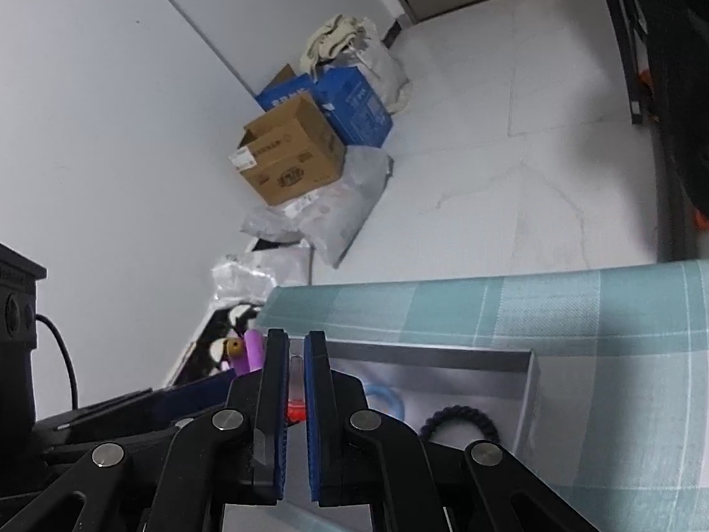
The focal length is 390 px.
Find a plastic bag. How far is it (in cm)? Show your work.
Pixel: (242, 279)
Edges: (214, 283), (310, 270)
Span in the image = sqrt((310 - 214)^2 + (283 - 270)^2) = 97 px
Physical span ≈ 27.8 cm
Distance from the camera = focal length * physical span / span in the image = 390 * 27.8 / 97 = 111.8 cm
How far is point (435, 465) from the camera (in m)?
0.067
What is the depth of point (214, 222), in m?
1.149
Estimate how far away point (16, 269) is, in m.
0.140
